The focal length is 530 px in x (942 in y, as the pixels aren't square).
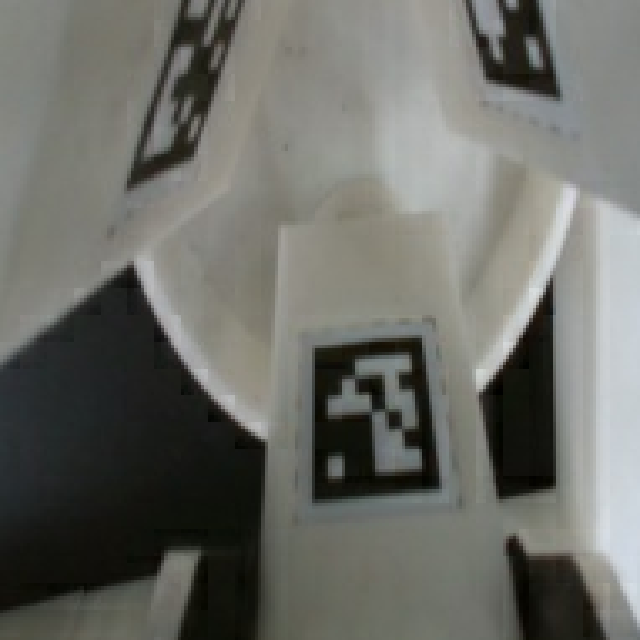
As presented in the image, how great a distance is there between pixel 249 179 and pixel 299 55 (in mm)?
21

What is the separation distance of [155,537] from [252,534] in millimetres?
32

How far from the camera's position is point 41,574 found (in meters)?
0.18

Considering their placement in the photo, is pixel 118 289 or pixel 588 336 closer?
pixel 588 336

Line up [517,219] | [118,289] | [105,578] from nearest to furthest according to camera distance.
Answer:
[517,219] → [118,289] → [105,578]

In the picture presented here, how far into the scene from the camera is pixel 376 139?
0.12m

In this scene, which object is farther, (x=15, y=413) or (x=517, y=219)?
(x=15, y=413)

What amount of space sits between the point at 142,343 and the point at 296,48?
0.231ft

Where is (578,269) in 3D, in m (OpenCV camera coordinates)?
(0.059, -0.006, 0.118)

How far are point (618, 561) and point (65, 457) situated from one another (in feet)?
0.52

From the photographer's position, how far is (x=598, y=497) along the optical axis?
0.415 feet

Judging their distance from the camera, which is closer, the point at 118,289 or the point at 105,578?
the point at 118,289

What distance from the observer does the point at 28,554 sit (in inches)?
7.02

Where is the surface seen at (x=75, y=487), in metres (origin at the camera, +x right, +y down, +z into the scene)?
(-0.077, 0.030, 0.172)

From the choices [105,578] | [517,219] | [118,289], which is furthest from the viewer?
[105,578]

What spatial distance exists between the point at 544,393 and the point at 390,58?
73mm

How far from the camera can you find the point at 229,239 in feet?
0.43

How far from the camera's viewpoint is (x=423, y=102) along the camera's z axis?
11.9cm

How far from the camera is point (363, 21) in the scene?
0.13 meters

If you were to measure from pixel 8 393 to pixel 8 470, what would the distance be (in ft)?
0.05

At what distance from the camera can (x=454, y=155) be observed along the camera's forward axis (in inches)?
4.54

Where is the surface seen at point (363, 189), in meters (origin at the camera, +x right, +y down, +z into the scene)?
(0.010, -0.017, 0.119)

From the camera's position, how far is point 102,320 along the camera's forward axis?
0.525 feet
